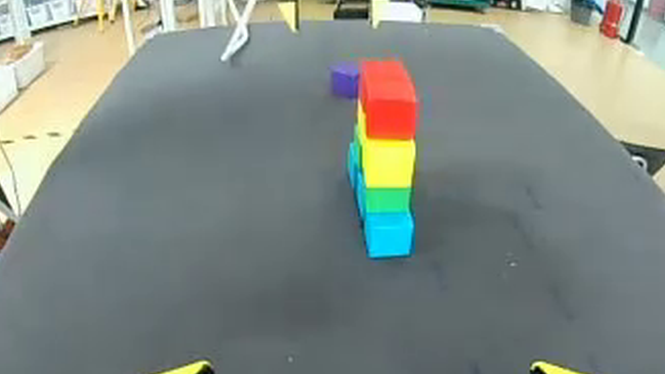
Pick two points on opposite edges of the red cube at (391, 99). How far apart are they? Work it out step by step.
Physical span: about 3.5 cm
Opposite edges: (361, 99), (418, 99)
Apparent span = 418 - 361 = 57 px
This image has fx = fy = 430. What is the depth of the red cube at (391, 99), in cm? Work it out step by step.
Depth = focal length * physical span / apparent span = 430 * 3.5 / 57 = 26.4 cm
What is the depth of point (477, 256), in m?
0.32
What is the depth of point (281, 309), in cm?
27.5
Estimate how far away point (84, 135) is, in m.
0.42
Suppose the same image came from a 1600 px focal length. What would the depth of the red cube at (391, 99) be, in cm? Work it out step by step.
Depth = focal length * physical span / apparent span = 1600 * 3.5 / 57 = 98.2 cm
